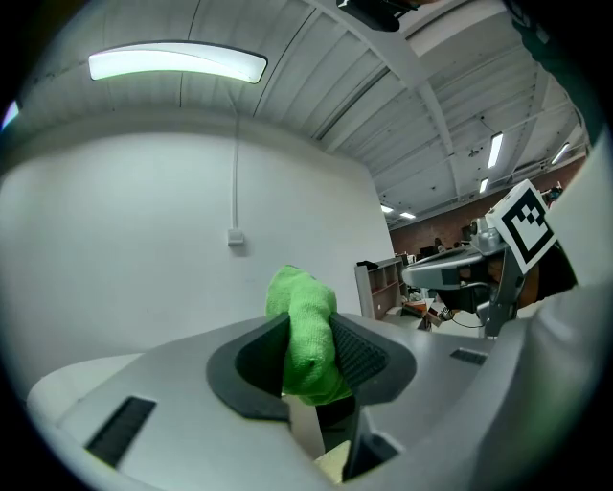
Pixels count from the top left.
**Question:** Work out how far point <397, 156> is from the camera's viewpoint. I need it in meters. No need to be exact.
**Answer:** Somewhere near 1.86 meters.

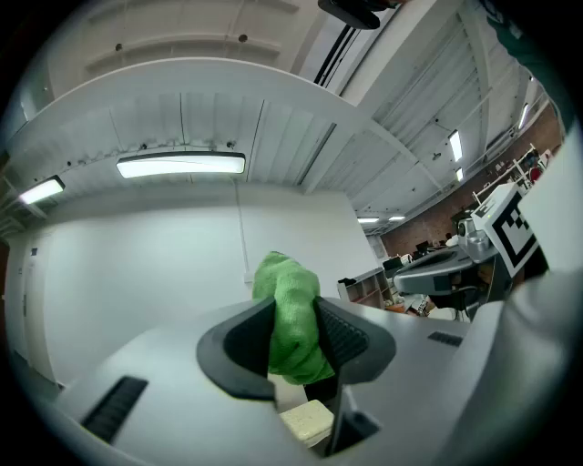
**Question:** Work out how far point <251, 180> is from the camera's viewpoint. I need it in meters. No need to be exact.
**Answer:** Somewhere near 1.70 meters.

